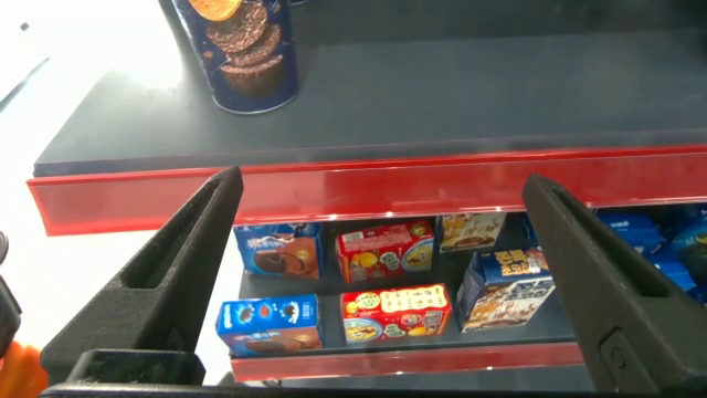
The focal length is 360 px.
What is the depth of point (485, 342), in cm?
52.9
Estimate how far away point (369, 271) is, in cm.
58.4
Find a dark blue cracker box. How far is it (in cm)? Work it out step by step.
Location: (266, 326)
Edge pixels: (216, 330), (318, 322)
Span in the image = √((318 - 216)² + (330 - 322)²) = 102 px
Actual span ≈ 13.3 cm
Depth = focal length · actual span / span in the image = 360 · 13.3 / 102 = 46.9 cm
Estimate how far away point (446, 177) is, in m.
0.228
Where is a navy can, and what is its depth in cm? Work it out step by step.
Location: (239, 29)
Edge pixels: (198, 59), (293, 47)
Span in the image = √((293 - 198)² + (59 - 47)²) = 96 px
Actual span ≈ 6.0 cm
Depth = focal length · actual span / span in the image = 360 · 6.0 / 96 = 22.5 cm
